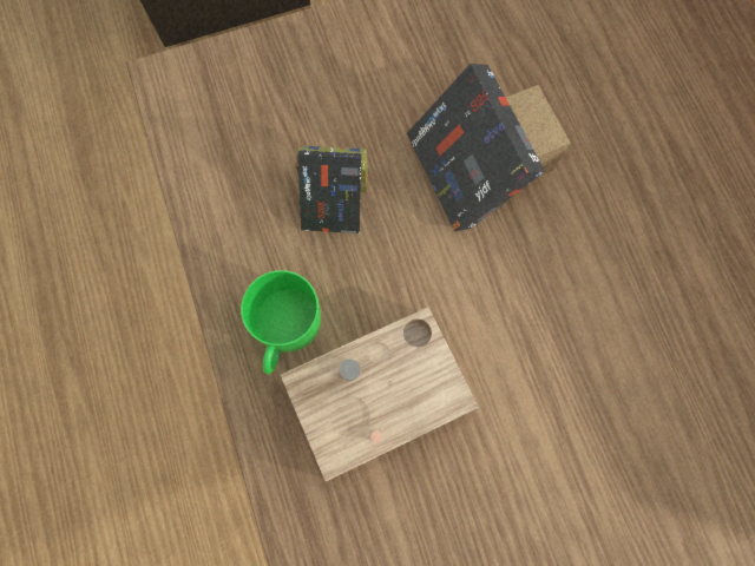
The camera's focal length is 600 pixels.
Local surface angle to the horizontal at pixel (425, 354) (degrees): 0°
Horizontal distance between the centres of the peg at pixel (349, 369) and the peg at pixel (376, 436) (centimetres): 9.0 centimetres
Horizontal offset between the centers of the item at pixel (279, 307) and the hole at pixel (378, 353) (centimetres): 13.8 centimetres
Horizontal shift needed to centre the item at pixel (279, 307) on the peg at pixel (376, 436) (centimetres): 20.3 centimetres
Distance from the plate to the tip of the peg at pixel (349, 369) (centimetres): 1.4 centimetres
